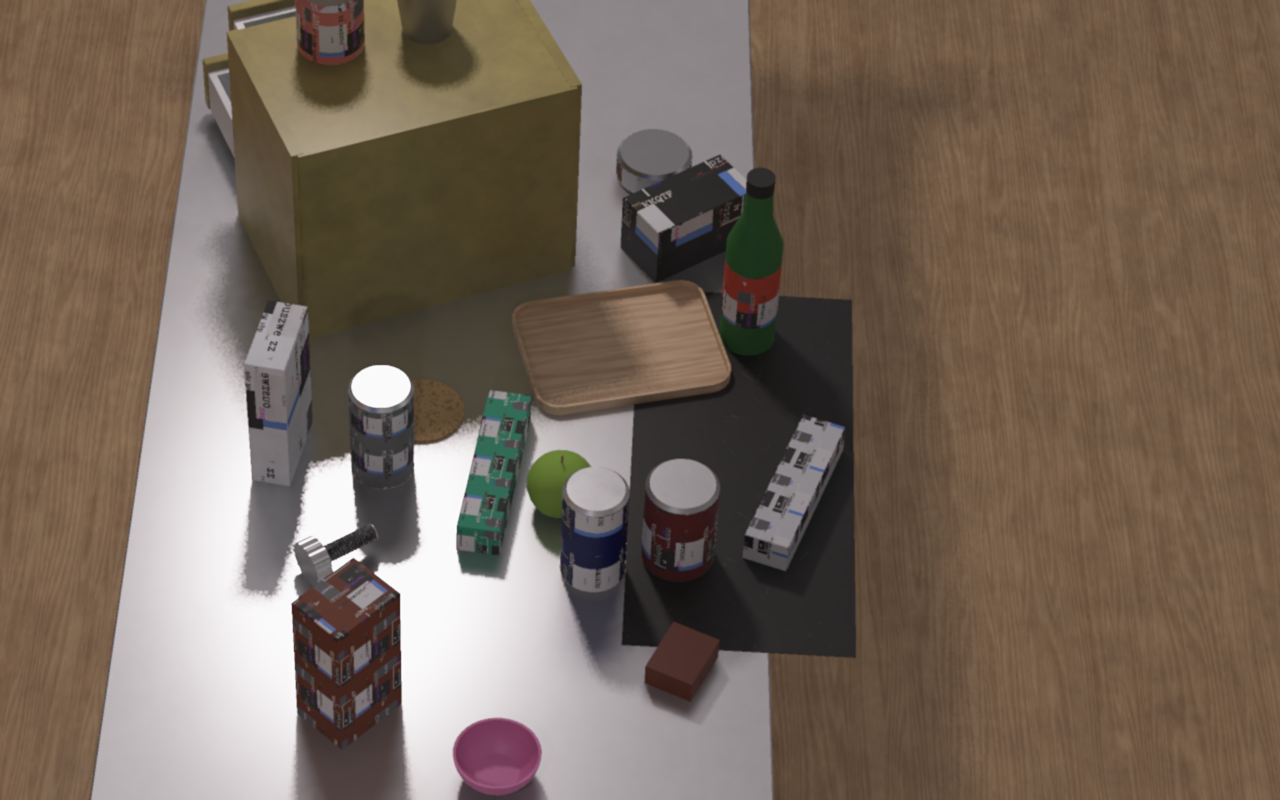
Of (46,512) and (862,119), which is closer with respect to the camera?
(46,512)

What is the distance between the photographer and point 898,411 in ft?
14.738

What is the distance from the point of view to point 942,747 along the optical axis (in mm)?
4100

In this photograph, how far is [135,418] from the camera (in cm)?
442.6

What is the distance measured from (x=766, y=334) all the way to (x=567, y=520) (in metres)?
0.401

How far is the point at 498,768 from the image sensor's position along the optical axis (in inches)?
125.22

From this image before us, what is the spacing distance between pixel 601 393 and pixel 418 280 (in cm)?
23.6

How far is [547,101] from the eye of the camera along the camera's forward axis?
3469mm

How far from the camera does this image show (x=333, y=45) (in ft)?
11.337

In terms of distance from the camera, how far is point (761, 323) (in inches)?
139.77

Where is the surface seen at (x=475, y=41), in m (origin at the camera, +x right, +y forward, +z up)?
(-0.173, 3.518, 0.378)

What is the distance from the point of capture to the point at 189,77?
4903mm

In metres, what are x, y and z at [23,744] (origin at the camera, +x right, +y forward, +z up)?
(-0.747, 4.045, -0.417)

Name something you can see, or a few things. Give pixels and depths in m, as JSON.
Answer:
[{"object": "can", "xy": [381, 427], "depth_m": 3.355}]

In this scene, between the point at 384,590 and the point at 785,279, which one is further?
the point at 785,279

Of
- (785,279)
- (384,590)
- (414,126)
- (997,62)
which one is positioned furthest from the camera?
(997,62)

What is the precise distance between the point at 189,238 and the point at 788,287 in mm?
1203

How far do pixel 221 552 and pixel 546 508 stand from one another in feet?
1.082
